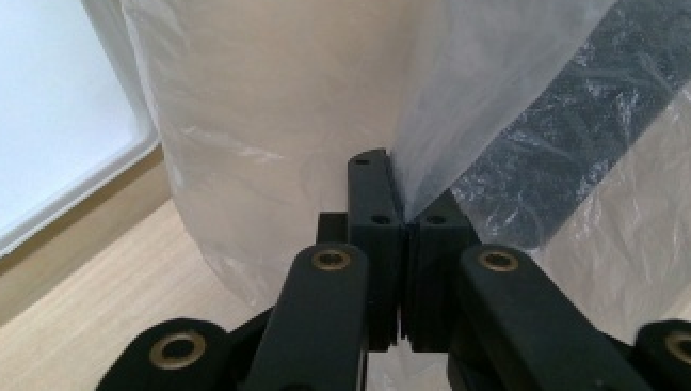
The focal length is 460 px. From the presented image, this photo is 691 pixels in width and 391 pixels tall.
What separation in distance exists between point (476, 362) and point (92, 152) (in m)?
0.19

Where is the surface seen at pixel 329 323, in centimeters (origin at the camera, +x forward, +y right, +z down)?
(6.2, -0.2, 1.7)

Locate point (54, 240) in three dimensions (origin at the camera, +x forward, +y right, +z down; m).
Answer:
(0.186, -0.116, 0.018)

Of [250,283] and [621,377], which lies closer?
[621,377]

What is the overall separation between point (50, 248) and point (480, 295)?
180 mm

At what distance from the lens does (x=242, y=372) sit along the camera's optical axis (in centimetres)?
6.8

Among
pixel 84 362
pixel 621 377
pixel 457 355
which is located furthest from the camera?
pixel 84 362

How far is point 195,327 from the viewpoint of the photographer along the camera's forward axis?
6.5 cm

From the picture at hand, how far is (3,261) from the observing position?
0.594 feet

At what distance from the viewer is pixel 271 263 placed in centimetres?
16.8

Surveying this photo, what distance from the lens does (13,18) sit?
0.757 feet

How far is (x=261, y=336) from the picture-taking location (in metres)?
0.07

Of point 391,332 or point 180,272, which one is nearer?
point 391,332

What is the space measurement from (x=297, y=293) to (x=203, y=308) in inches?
4.80

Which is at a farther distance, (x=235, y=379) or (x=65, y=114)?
(x=65, y=114)

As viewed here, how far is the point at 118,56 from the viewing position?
15.6 centimetres

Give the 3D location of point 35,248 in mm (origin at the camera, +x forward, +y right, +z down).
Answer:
(184, -123, 21)

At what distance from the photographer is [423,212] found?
90 millimetres

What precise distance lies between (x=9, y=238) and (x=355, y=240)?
0.14 m

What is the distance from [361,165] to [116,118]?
0.493ft

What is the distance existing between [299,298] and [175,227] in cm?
13.8

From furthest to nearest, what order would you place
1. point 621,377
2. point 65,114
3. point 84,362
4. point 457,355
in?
point 65,114, point 84,362, point 457,355, point 621,377

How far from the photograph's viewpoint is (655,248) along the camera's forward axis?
19.0 centimetres
